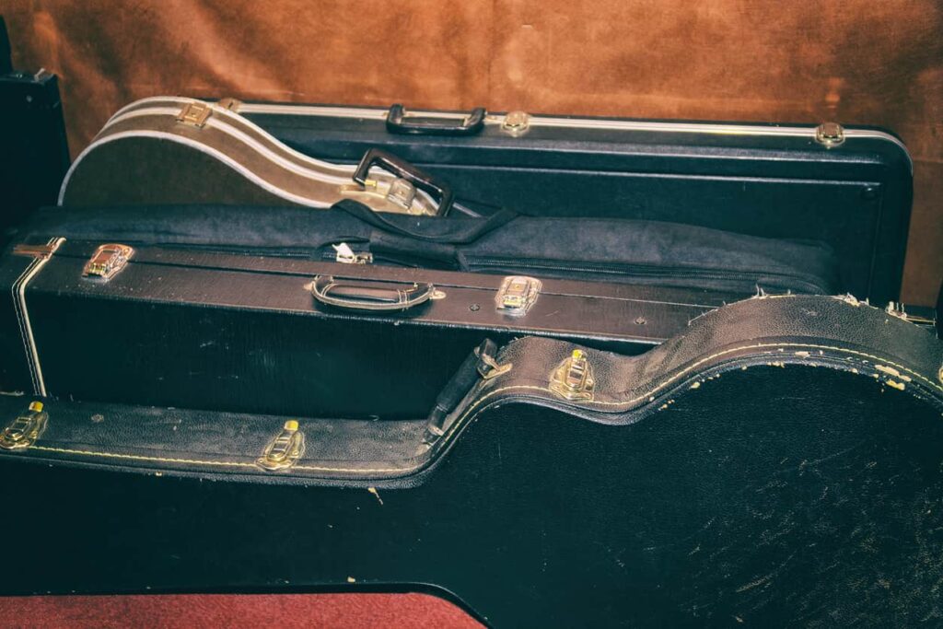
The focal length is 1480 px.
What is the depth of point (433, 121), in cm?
183.4
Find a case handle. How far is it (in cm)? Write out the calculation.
Location: (371, 293)
Edge pixels: (311, 290), (444, 297)
Apparent size = sqrt((444 - 311)^2 + (297 - 290)^2) = 133 px
Physical size: about 13.8 cm
Distance from the camera = focal length * physical size / apparent size = 1480 * 13.8 / 133 = 153.6 cm
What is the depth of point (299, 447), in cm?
155.4
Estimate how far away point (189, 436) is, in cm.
157.7
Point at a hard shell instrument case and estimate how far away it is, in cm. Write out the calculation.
Location: (522, 169)
Edge pixels: (93, 144), (905, 196)
Apparent size = sqrt((905 - 93)^2 + (196 - 144)^2) = 814 px
Physical size: about 98.4 cm
Distance from the camera = focal length * physical size / apparent size = 1480 * 98.4 / 814 = 178.9 cm
